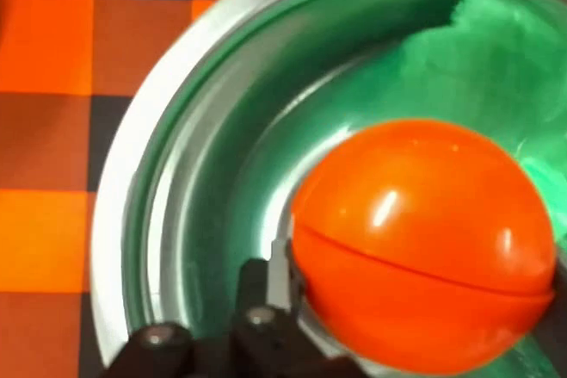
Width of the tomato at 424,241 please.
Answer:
roughly 5.9 centimetres
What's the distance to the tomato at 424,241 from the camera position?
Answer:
Depth: 14.1 centimetres.
